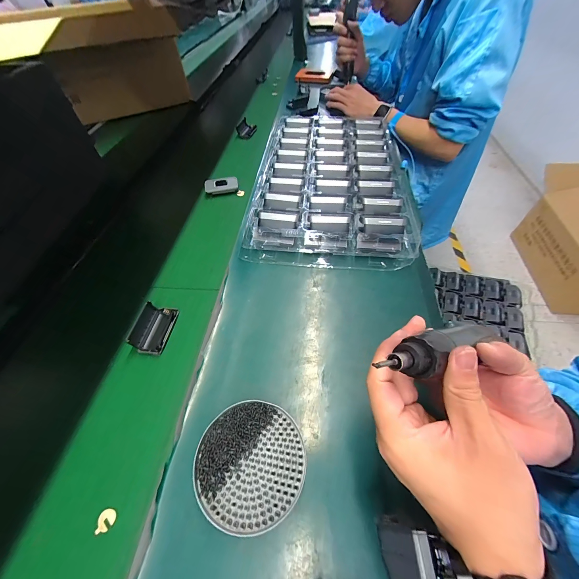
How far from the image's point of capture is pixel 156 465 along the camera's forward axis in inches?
12.23

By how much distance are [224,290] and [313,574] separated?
338mm

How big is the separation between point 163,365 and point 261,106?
1071 millimetres

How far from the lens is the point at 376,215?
460 mm

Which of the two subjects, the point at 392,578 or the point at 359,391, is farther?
the point at 359,391

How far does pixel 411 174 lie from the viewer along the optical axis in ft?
2.55

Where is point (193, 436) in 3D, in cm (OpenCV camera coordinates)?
(-11.0, 16.8, 29.6)

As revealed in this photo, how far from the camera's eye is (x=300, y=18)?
1177 mm

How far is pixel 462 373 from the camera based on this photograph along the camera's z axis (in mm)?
171

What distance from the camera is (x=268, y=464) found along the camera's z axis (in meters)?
0.27

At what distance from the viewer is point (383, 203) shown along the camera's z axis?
0.47m

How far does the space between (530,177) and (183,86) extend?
1845 mm

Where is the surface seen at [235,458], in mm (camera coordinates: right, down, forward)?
(-57, 179, 274)

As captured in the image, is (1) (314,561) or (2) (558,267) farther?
(2) (558,267)

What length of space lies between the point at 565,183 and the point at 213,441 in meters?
1.73

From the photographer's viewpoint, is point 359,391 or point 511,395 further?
point 359,391

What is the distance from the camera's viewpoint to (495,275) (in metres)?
1.35

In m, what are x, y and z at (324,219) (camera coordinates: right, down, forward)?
(0.059, -0.121, 0.442)

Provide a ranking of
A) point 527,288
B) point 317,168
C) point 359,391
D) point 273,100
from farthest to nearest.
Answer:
point 527,288 > point 273,100 > point 317,168 > point 359,391

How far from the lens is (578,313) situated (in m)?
1.13

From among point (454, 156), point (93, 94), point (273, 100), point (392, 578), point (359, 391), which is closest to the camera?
point (392, 578)

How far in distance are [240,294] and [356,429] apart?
0.813 ft

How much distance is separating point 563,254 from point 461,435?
1.45 meters
